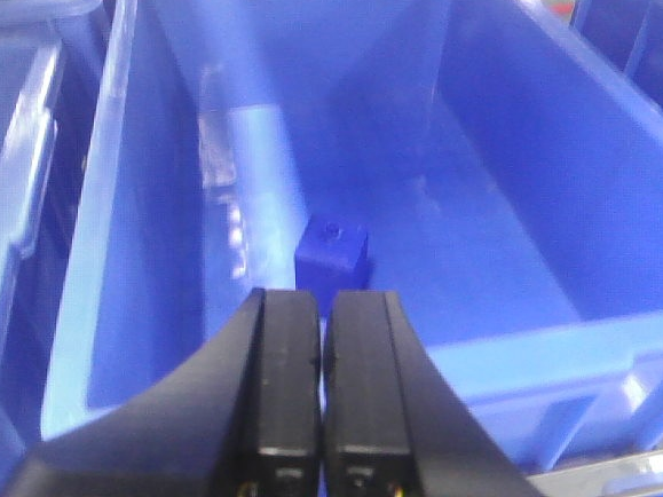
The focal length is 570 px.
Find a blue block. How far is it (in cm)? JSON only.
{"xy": [332, 262], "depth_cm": 38.9}
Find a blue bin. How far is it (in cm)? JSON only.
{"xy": [436, 113], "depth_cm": 63.3}
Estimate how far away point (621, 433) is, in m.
0.335
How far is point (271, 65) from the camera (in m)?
0.622
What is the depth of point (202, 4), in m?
0.568
